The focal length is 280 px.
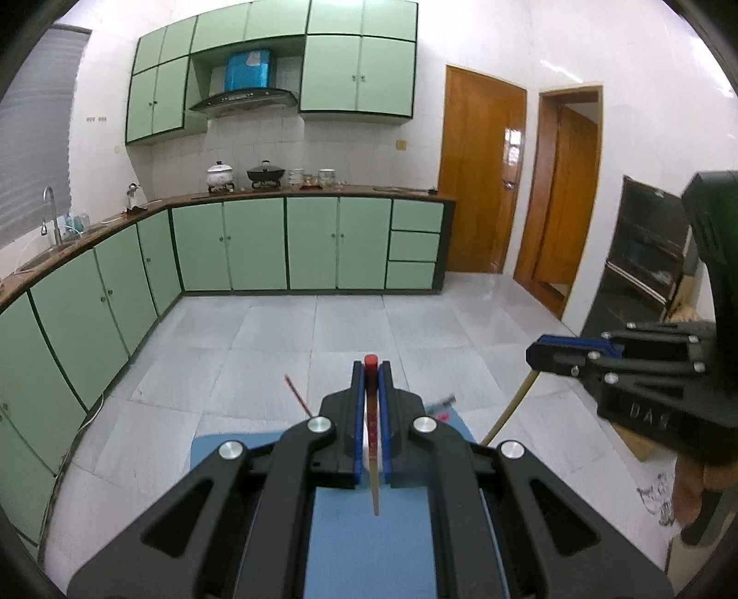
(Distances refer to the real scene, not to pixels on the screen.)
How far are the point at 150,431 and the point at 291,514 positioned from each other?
141.3 centimetres

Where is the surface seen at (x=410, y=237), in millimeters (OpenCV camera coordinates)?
(289, -473, 2008)

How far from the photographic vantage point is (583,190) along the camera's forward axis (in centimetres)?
226.4

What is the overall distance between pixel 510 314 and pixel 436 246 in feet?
2.663

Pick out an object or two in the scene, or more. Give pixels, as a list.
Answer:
- red-capped chopstick (371, 424)

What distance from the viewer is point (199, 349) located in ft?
4.791

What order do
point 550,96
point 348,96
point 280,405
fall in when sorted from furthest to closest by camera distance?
1. point 550,96
2. point 348,96
3. point 280,405

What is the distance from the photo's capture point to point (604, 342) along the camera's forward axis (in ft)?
0.403

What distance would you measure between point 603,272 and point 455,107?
1863 mm

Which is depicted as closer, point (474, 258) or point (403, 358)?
point (403, 358)

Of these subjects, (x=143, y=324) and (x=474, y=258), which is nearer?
(x=143, y=324)

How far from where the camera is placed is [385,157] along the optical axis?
220.4cm

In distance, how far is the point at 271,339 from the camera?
162.6 cm

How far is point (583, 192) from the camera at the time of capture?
2.277 meters

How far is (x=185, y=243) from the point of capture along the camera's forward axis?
71.12 inches

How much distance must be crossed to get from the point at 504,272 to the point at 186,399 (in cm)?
307.0

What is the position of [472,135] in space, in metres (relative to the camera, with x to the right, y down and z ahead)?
(0.931, -1.529, 2.156)

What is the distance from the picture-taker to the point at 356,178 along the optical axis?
2262 mm
